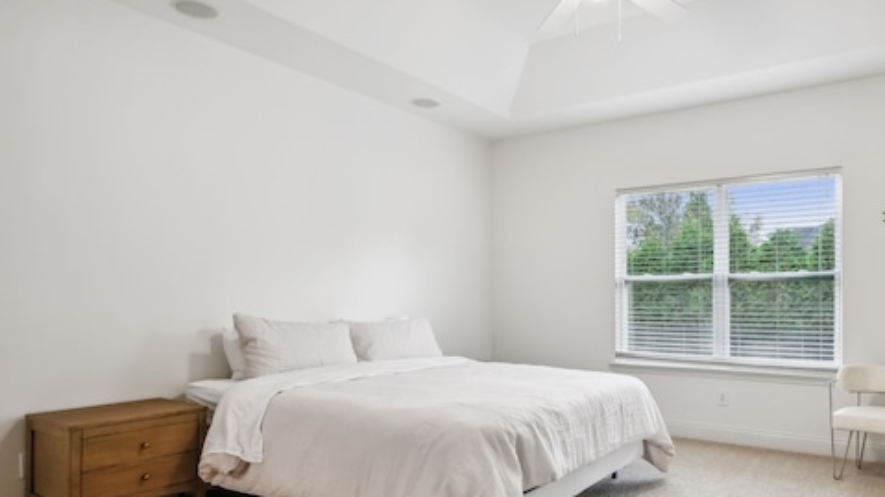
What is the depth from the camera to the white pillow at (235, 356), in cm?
354.3
